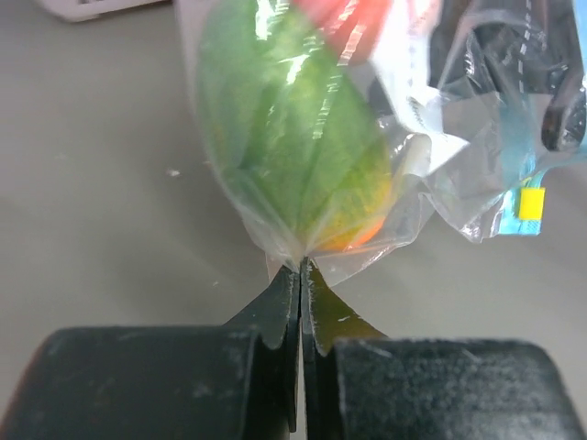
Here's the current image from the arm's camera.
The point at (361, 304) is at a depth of two hundred two millimetres.
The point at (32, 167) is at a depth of one hundred eighty-seven millimetres.
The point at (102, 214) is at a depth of one hundred eighty-six millimetres.
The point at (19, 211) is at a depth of one hundred seventy-six millimetres.
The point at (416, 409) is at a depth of thirty millimetres.
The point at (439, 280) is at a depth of two hundred twenty-three millimetres.
